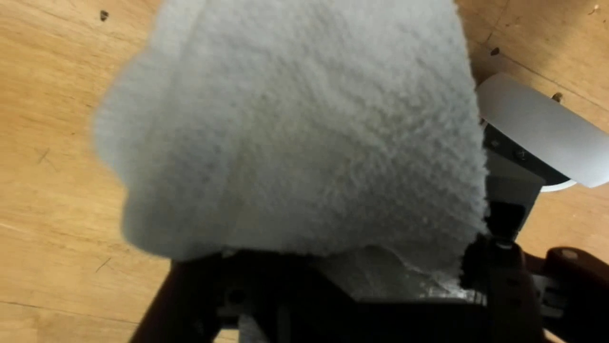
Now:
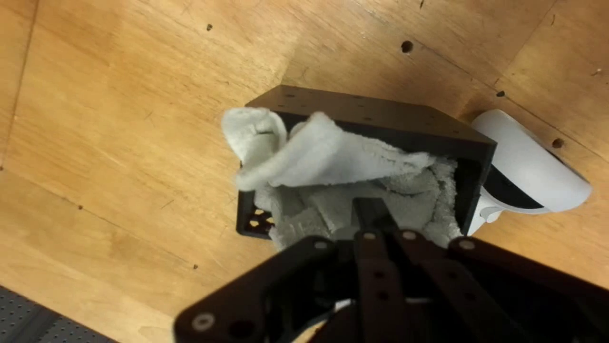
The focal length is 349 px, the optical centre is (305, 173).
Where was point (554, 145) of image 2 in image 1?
[554, 100]
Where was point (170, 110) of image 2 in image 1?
[74, 143]
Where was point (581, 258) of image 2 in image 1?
[582, 213]
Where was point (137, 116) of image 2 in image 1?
[25, 160]
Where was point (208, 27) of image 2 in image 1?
[102, 16]
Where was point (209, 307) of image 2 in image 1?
on the gripper
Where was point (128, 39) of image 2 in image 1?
out of view
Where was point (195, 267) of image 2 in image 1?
hidden
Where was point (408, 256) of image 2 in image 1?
on the gripper
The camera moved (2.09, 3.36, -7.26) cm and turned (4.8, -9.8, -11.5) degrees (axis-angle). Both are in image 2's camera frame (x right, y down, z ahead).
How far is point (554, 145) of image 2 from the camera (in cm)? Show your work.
Match in image 1: (554, 100)
Lens distortion: small
Without the rotation = (554, 100) rotated by (-4.8, 9.8, 11.5) degrees = (663, 186)
Parallax in x = 663 - 554 = 109 px
Pixels from centre = 663 - 305 = 358 px
Depth = (focal length · move right - pixels from centre · move ahead) / parallax = (349 · 2.09 - 358 · (-7.26)) / 109 = (729.41 - (-2599.08)) / 109 = 3328.49 / 109 = 30.5 cm
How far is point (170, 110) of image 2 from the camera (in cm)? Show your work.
Match in image 1: (74, 143)
Lens distortion: small
Without the rotation = (74, 143) rotated by (-4.8, 9.8, 11.5) degrees = (159, 138)
Parallax in y = 138 - 110 = 28 px
Pixels from centre = 138 - 173 = -35 px
Depth = (focal length · move down - pixels from centre · move ahead) / parallax = (349 · 3.36 - (-35) · (-7.26)) / 28 = (1172.64 - 254.1) / 28 = 918.54 / 28 = 32.8 cm
